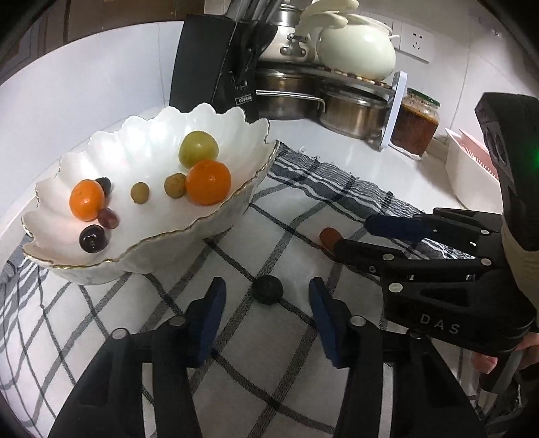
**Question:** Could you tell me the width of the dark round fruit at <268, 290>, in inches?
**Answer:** 0.9 inches wide.

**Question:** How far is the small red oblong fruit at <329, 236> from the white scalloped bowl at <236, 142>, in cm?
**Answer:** About 15.3 centimetres apart.

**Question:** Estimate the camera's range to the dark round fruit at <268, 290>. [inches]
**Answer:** Depth: 5.4 inches.

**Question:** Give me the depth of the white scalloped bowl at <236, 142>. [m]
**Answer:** The white scalloped bowl at <236, 142> sits about 0.230 metres away.

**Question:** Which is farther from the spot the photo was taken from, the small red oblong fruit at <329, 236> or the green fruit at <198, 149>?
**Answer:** The green fruit is further away.

